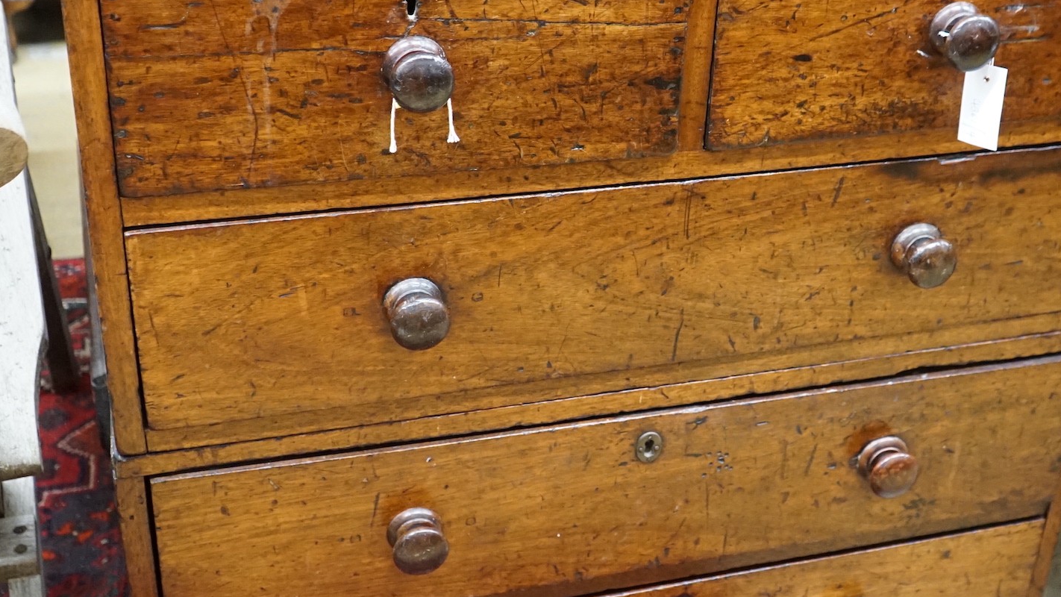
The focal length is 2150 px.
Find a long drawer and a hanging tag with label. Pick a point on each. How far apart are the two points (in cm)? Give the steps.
Long drawer: pixel (605, 286), depth ~ 178.4 cm
Hanging tag with label: pixel (982, 107), depth ~ 178.2 cm
Gap in the image plane ~ 34.6 cm
Depth gap = 178.4 - 178.2 = 0.2 cm
Straight-line distance = sqrt(gap in the image plane**2 + depth gap**2) = sqrt(34.6**2 + 0.2**2) = 34.6 cm
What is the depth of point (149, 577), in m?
1.78
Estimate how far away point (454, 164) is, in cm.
168.3
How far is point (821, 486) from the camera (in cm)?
195.9
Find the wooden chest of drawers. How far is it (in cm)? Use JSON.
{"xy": [593, 231], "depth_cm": 175.6}
